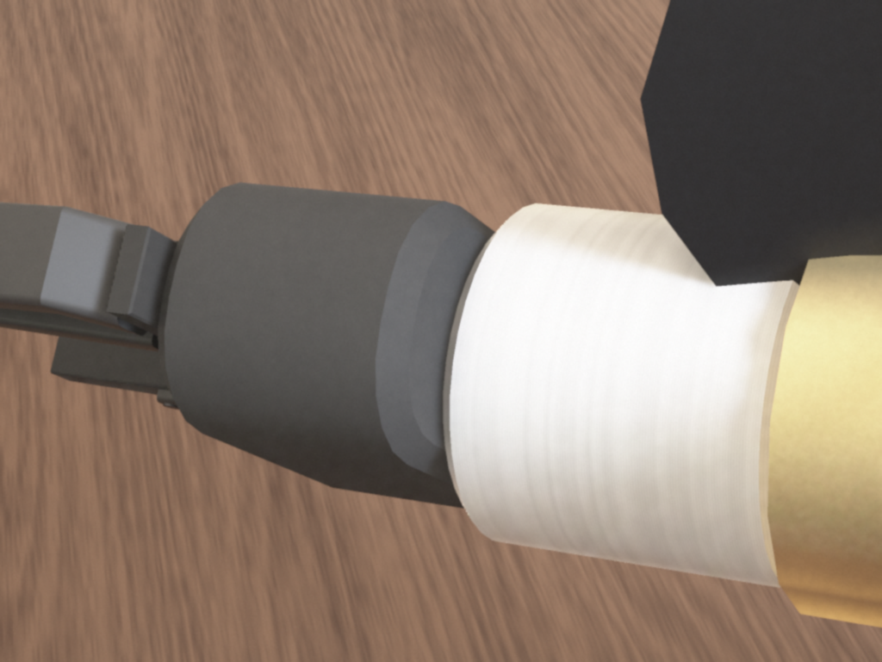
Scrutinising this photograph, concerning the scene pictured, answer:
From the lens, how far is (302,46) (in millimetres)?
1204

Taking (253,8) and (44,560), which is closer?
(44,560)

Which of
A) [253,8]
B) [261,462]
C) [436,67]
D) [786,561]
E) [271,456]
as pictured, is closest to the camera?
[786,561]

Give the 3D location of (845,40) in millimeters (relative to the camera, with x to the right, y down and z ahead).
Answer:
(70, -51, 393)

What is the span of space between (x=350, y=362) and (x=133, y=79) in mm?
762

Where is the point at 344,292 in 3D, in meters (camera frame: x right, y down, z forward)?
(-0.018, -0.007, 0.429)

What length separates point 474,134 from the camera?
43.34 inches

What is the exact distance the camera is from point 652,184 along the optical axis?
1.049 m

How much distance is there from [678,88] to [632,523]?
0.084 metres

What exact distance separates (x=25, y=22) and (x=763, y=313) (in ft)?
2.905

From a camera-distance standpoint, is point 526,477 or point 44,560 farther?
point 44,560

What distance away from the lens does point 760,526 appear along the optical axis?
41.6 centimetres

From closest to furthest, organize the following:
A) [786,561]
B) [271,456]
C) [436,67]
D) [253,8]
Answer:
[786,561] → [271,456] → [436,67] → [253,8]

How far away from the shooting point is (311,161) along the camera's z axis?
42.24 inches

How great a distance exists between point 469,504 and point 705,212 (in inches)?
3.05

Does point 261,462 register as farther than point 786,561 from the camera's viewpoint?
Yes

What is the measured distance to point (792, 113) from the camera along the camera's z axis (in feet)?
1.318

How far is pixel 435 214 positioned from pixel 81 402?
1.515ft

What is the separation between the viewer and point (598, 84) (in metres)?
1.156

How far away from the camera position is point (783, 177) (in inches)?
16.06

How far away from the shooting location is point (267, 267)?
0.437m

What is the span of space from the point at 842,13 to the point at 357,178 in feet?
2.210

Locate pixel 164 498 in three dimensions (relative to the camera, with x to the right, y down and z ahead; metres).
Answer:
(-0.099, 0.060, 0.814)
